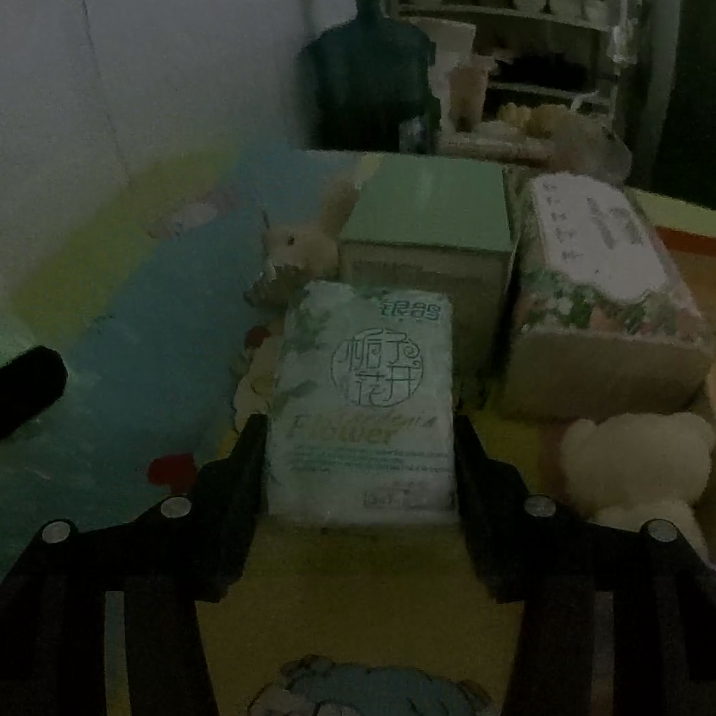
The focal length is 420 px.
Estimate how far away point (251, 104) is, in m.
0.640
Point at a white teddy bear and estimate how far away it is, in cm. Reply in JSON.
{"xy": [632, 469], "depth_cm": 10.9}
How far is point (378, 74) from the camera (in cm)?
79.8
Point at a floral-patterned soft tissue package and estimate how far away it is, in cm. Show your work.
Pixel: (361, 398)
Edge pixels: (271, 402), (451, 402)
Span in the image = 451 - 271 = 180 px
Real span ≈ 4.7 cm
Depth = focal length * real span / span in the image = 420 * 4.7 / 180 = 11.0 cm
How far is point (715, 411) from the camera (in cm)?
11.8
